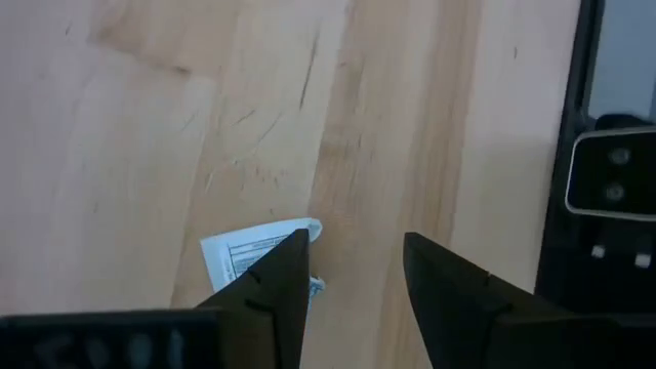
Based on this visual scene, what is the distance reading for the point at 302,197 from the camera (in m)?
0.139

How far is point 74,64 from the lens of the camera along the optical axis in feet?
0.364

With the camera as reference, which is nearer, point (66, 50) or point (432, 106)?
point (66, 50)

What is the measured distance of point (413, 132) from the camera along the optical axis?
0.157m

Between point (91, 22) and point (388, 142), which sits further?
point (388, 142)

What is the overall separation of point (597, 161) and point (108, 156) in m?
0.219

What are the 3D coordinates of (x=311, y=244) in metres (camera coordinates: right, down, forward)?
(-0.008, 0.024, 0.141)

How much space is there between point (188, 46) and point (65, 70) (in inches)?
1.59

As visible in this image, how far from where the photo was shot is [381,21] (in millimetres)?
150

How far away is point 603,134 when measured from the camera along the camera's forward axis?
16.6 cm

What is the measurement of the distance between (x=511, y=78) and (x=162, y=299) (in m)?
0.197

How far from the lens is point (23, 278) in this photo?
0.352 ft

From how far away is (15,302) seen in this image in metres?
0.107

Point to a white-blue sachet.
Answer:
[249, 255]

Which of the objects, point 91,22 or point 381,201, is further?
point 381,201

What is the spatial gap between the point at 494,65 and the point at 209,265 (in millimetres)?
169

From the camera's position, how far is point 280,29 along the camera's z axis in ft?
0.441

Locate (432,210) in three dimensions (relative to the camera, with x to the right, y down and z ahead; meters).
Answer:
(0.049, 0.011, 0.162)
